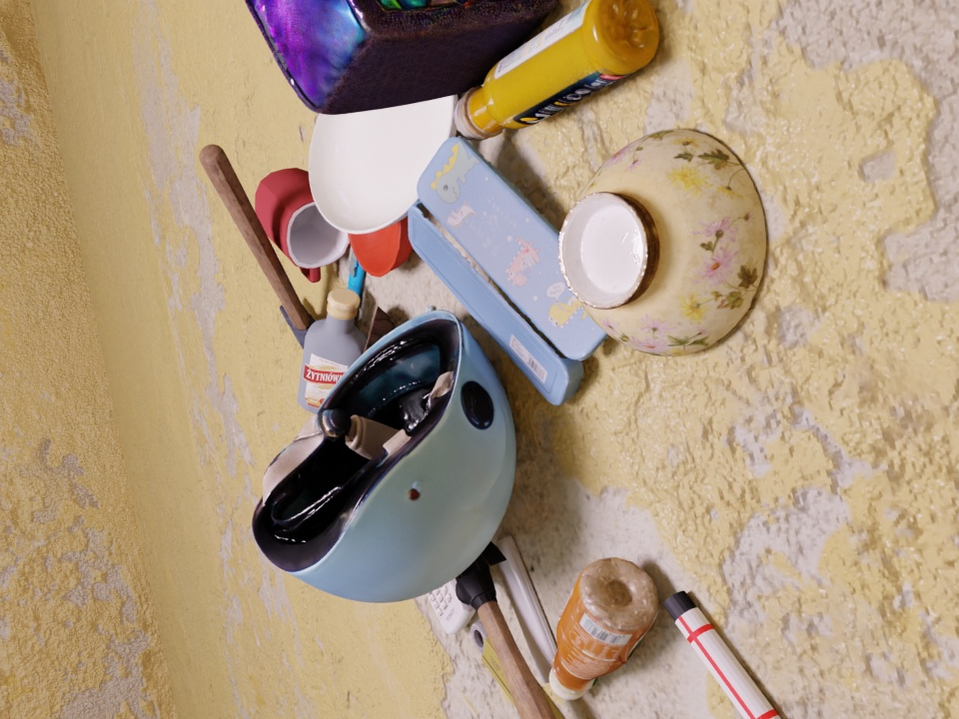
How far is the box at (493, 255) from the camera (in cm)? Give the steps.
Edges: (424, 169), (589, 356)
Physical span ≈ 19.6 cm
Span in the image = √((589 − 424)² + (356 − 169)²) = 249 px
Focal length ≈ 920 px
Distance from the camera = focal length × physical span ÷ span in the image = 920 × 19.6 ÷ 249 = 72.4 cm
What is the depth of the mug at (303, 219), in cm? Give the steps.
Edges: (269, 173), (326, 265)
Physical span ≈ 12.5 cm
Span in the image = √((326 − 269)² + (265 − 173)²) = 108 px
Distance from the camera = focal length × physical span ÷ span in the image = 920 × 12.5 ÷ 108 = 106.5 cm
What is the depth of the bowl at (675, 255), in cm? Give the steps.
Edges: (666, 129), (666, 356)
Physical span ≈ 14.2 cm
Span in the image = 356 − 129 = 227 px
Distance from the camera = focal length × physical span ÷ span in the image = 920 × 14.2 ÷ 227 = 57.6 cm
